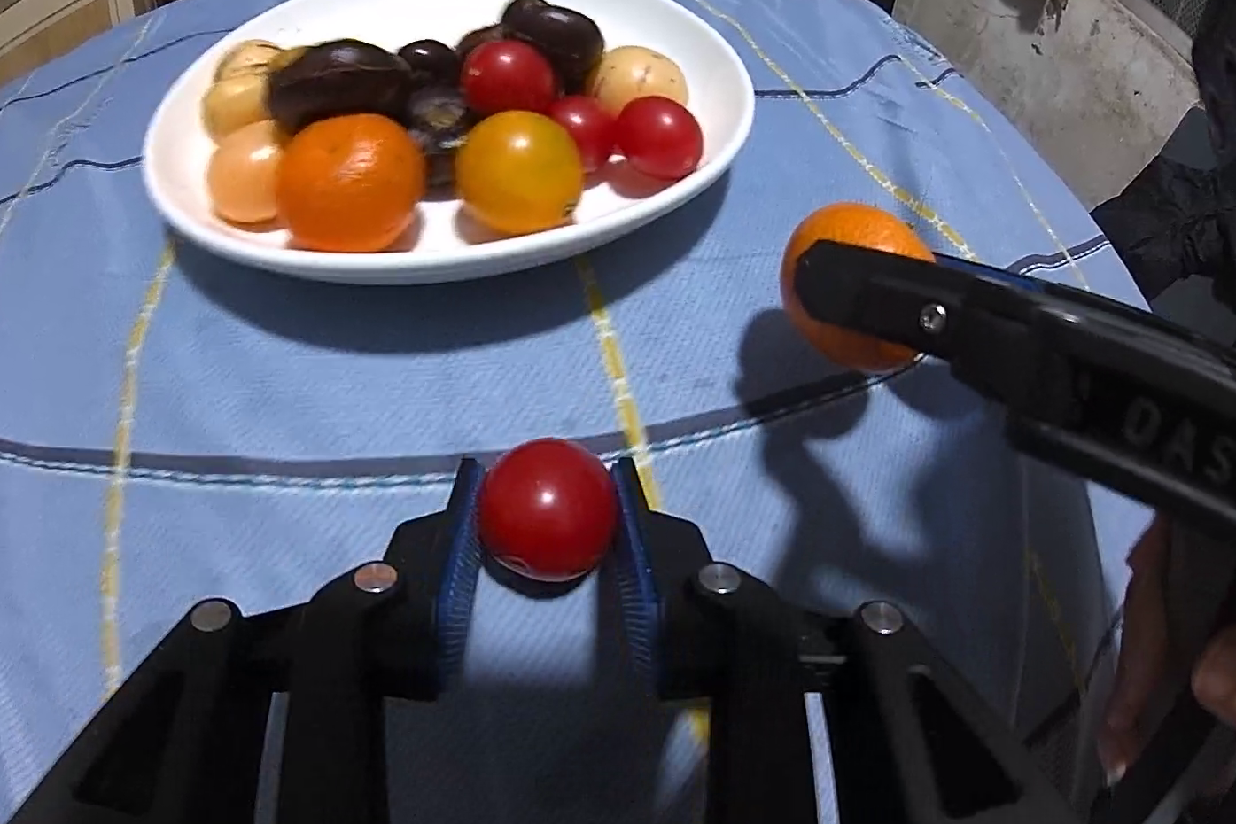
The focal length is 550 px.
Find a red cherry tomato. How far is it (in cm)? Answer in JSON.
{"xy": [549, 508], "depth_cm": 10.0}
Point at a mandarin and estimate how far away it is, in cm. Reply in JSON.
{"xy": [856, 225], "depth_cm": 11.5}
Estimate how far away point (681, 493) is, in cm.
13.7
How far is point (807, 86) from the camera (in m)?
0.27
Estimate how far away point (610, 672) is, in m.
0.11
